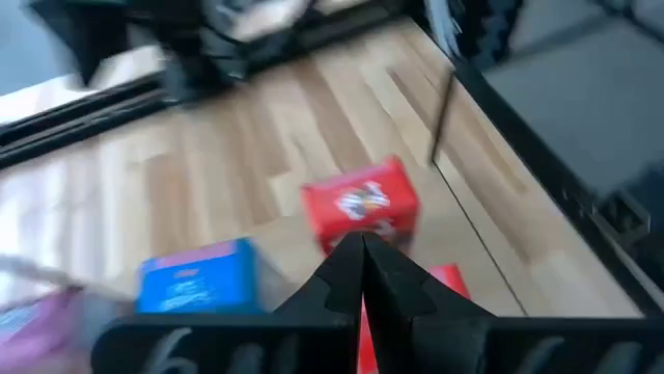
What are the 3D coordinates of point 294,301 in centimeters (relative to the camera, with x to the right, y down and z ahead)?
(-0.7, 2.0, 6.1)

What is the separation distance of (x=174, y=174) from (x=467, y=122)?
404mm

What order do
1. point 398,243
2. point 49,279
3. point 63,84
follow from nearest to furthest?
1. point 398,243
2. point 49,279
3. point 63,84

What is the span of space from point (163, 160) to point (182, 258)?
316 mm

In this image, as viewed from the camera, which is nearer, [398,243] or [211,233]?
[398,243]

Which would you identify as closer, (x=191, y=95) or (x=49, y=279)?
(x=49, y=279)

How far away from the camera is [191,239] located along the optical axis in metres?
0.412

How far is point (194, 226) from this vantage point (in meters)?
0.420

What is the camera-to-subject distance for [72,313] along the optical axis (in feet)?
0.705

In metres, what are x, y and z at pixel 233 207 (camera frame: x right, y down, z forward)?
(-0.127, 0.022, 0.426)

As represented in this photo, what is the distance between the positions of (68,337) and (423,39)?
1.816ft

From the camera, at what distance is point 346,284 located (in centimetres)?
6.9

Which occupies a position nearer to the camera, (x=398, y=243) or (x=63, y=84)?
(x=398, y=243)

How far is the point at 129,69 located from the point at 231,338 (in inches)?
26.58

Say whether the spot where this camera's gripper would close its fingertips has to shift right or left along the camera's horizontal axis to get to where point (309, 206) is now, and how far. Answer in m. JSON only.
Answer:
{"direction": "left", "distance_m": 0.026}

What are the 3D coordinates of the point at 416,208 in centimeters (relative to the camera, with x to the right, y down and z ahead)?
(5.3, 1.2, 21.8)

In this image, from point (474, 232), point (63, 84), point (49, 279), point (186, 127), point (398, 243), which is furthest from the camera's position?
point (63, 84)

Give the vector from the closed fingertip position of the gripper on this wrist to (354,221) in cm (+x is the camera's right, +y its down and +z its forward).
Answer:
(0.2, 0.1, 10.2)

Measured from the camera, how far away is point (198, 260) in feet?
0.690

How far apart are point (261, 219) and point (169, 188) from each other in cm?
14.6

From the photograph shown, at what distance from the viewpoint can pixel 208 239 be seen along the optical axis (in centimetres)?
40.9

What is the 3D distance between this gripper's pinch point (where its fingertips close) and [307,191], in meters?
0.120

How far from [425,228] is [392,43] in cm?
34.1

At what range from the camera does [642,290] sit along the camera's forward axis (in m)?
0.321

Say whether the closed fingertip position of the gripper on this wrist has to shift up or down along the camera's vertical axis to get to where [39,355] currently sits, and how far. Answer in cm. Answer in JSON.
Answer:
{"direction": "down", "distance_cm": 7.9}

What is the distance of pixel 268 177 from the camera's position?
0.442 metres

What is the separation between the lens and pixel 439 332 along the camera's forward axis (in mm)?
49
